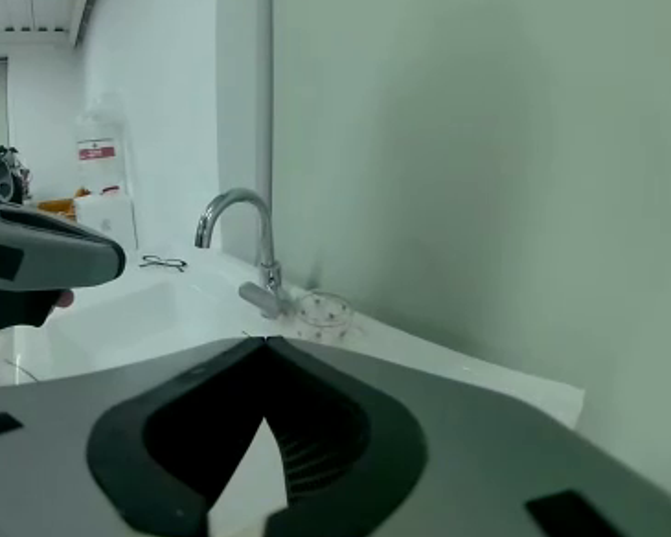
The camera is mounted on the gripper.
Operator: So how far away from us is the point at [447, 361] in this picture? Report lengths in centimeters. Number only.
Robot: 43.2
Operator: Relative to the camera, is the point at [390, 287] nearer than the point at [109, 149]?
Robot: yes
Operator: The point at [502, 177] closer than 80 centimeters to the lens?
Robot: yes
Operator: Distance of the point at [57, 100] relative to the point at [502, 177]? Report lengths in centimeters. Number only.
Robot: 471.1
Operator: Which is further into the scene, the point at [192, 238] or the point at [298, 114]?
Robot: point at [192, 238]
